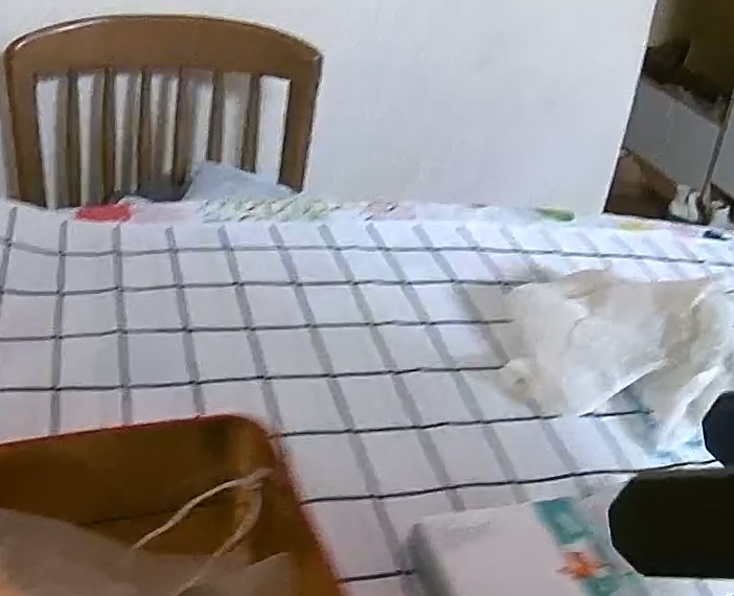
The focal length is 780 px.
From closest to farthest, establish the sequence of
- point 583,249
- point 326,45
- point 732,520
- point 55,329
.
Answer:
point 732,520
point 55,329
point 583,249
point 326,45

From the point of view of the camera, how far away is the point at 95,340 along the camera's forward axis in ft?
1.430

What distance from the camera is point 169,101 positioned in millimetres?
1141

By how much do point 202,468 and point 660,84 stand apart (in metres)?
3.146

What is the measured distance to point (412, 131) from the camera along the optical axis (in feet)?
4.540

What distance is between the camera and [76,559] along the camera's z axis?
267 mm

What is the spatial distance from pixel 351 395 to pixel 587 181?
50.48 inches

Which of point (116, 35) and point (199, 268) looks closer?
point (199, 268)

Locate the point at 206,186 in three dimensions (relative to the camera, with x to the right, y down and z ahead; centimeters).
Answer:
(-21.8, -15.8, 107.0)

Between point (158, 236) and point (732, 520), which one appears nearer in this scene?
point (732, 520)

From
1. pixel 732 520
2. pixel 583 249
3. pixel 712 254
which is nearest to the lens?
pixel 732 520

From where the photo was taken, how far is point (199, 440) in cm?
30.9

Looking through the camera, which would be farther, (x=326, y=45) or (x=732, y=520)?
(x=326, y=45)

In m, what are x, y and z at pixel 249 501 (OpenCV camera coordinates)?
(-0.049, 0.086, 0.321)

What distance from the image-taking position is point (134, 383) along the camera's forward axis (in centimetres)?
41.1

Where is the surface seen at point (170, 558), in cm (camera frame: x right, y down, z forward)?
(-8.0, 10.6, 30.2)

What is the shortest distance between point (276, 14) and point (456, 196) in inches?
19.75

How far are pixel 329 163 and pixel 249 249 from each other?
0.833 metres

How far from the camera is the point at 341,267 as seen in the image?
547mm

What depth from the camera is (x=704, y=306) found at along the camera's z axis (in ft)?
1.456

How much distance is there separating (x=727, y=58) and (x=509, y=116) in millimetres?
1912

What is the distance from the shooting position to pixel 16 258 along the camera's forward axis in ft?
1.577

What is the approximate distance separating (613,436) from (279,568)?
0.240 metres
